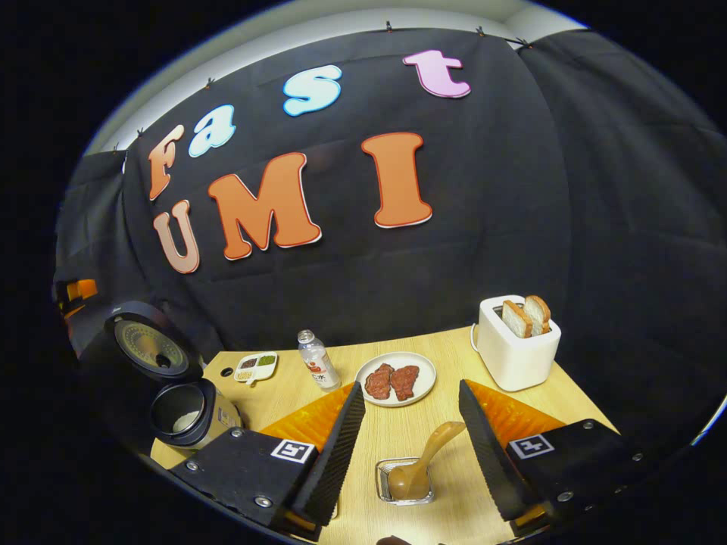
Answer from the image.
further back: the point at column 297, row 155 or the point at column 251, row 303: point at column 251, row 303
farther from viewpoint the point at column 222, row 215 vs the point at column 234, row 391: point at column 222, row 215
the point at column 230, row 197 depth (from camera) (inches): 25.6
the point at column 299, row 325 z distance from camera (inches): 31.0
